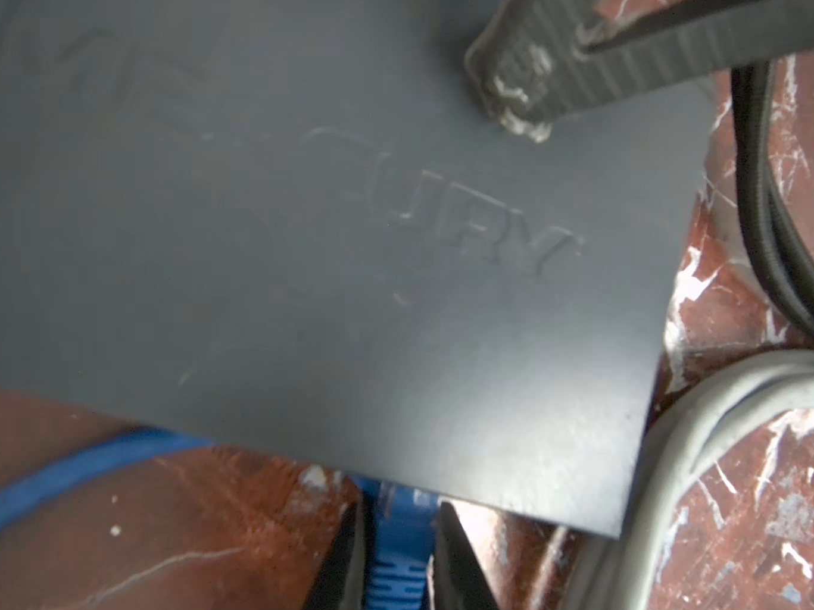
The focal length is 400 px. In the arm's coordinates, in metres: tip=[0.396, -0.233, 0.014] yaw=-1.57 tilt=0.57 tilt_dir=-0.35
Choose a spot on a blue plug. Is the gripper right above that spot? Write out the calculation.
Blue plug: at (396, 565)
Where the gripper would land: (395, 529)
Gap right in the picture: about -0.002 m
Gap up in the picture: about -0.001 m
Picture right, in the arm's axes = (cos(yaw), sin(yaw)) = (cos(-1.57), sin(-1.57)) = (0.001, -1.000)
Picture up, in the arm's axes = (-sin(yaw), cos(yaw)) = (1.000, 0.001)
Move = gap right * picture right + gap up * picture up = -0.002 * (0.001, -1.000) + (-0.001) * (1.000, 0.001) = (-0.001, 0.002) m
Goal = tip + move = (0.396, -0.233) + (-0.001, 0.002) = (0.395, -0.231) m
Length of the move = sqrt((-0.001)^2 + 0.002^2) = 0.002 m
Lined up (within 0.02 m)? 0.002 < 0.02, so yes
